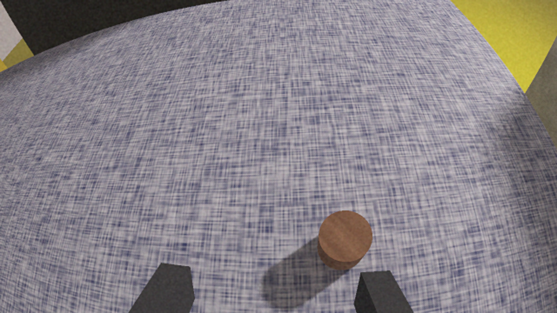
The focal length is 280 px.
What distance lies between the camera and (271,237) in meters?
0.159

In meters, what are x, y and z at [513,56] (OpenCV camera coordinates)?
(1.772, -0.753, 1.516)

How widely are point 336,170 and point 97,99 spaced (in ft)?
0.829

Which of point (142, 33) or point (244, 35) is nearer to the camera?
point (244, 35)

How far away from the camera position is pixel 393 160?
7.07 inches

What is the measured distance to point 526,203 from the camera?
5.78 inches

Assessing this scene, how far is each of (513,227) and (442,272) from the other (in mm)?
67

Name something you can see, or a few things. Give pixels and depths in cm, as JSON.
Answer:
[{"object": "cylinder", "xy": [344, 239], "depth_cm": 13.3}]

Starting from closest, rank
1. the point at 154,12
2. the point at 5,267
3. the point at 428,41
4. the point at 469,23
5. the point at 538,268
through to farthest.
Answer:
the point at 538,268
the point at 5,267
the point at 428,41
the point at 469,23
the point at 154,12

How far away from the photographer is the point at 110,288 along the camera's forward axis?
145 mm

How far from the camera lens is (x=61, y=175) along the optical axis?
0.661 feet

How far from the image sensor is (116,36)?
0.333 m

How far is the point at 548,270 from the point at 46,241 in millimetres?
373

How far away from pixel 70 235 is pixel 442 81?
0.337 metres

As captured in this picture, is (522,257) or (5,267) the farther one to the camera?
(5,267)

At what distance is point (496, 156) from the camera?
6.73 inches

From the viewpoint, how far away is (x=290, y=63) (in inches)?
9.71

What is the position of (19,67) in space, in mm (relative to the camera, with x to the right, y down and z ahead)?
(-508, -175, 367)
